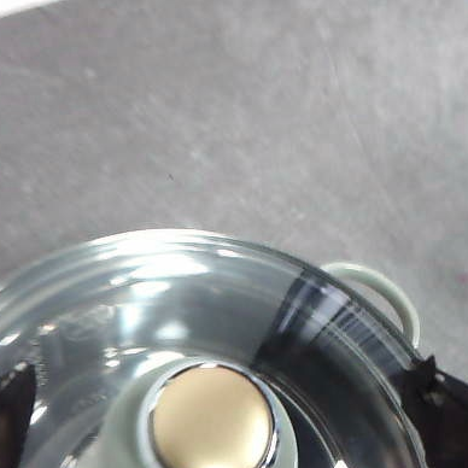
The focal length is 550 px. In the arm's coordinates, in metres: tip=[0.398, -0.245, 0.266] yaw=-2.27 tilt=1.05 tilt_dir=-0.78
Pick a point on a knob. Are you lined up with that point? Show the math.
Knob: at (211, 432)
Spot straight below the gripper: (199, 465)
Gap right in the picture ≈ 0.004 m
Gap up in the picture ≈ 0.011 m
Picture right, in the arm's axes = (cos(yaw), sin(yaw)) = (cos(-2.27), sin(-2.27)) = (-0.644, -0.765)
Picture up, in the arm's axes = (-sin(yaw), cos(yaw)) = (0.765, -0.644)
Move = gap right · picture right + gap up · picture up = 0.004 · (-0.644, -0.765) + 0.011 · (0.765, -0.644) = (0.006, -0.010) m
Target = tip + move = (0.398, -0.245) + (0.006, -0.010) = (0.404, -0.255) m
Distance to move = √(0.006² + (-0.010)²) = 0.012 m
Lined up (within 0.02 m)? 0.012 < 0.02, so yes
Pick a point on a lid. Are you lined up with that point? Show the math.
Lid: at (142, 293)
Spot straight below the gripper: (199, 465)
Gap right in the picture ≈ -0.027 m
Gap up in the picture ≈ 0.117 m
Picture right, in the arm's axes = (cos(yaw), sin(yaw)) = (cos(-2.27), sin(-2.27)) = (-0.644, -0.765)
Picture up, in the arm's axes = (-sin(yaw), cos(yaw)) = (0.765, -0.644)
Move = gap right · picture right + gap up · picture up = -0.027 · (-0.644, -0.765) + 0.117 · (0.765, -0.644) = (0.107, -0.055) m
Target = tip + move = (0.398, -0.245) + (0.107, -0.055) = (0.505, -0.300) m
Distance to move = √(0.107² + (-0.055)²) = 0.120 m
Lined up (within 0.02 m)? 0.120 ≥ 0.02, so no
